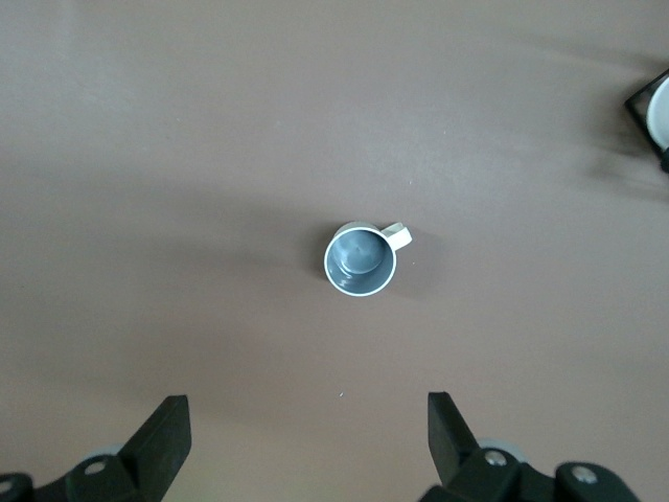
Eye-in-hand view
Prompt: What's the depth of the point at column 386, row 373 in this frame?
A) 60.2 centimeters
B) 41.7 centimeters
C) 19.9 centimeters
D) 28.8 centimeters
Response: A) 60.2 centimeters

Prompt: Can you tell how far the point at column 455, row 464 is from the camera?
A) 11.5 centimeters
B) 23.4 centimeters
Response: A) 11.5 centimeters

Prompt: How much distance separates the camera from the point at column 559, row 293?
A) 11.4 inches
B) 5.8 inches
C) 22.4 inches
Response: C) 22.4 inches

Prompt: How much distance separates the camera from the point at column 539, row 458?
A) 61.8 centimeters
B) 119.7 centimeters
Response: A) 61.8 centimeters

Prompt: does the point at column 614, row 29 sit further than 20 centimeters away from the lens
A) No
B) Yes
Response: B) Yes

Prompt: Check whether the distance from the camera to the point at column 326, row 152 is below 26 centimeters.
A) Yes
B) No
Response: B) No

